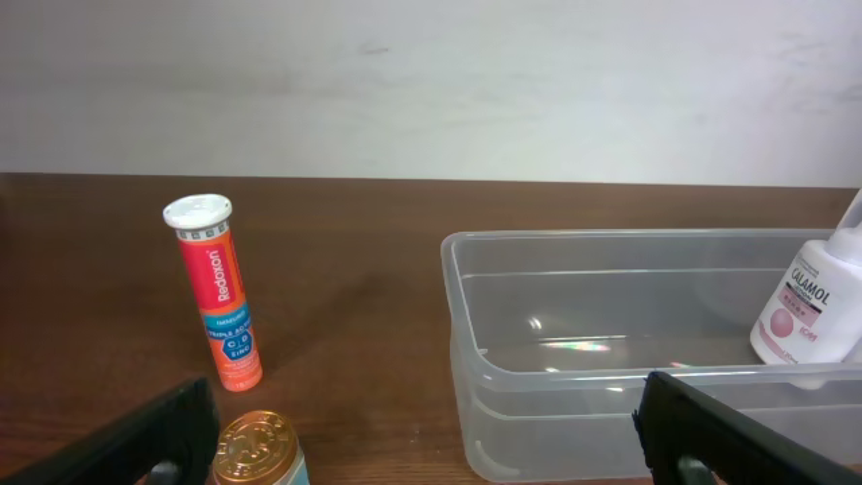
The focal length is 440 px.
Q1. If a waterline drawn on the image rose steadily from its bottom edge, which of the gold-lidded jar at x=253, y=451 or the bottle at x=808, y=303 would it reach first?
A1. the gold-lidded jar

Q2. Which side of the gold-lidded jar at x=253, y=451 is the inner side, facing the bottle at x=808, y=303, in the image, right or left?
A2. right

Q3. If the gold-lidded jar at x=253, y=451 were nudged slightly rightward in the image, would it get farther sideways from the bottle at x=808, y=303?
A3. no

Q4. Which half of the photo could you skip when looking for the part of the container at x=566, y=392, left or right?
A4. left

